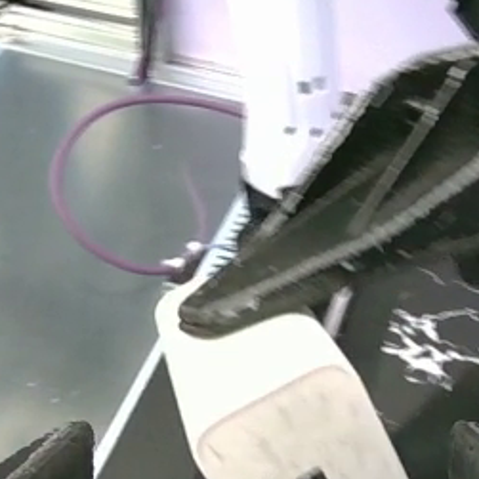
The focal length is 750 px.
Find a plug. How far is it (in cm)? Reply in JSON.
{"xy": [292, 449], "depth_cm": 12.9}
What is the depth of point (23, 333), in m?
0.60
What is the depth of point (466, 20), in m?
0.26
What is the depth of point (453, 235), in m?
0.13
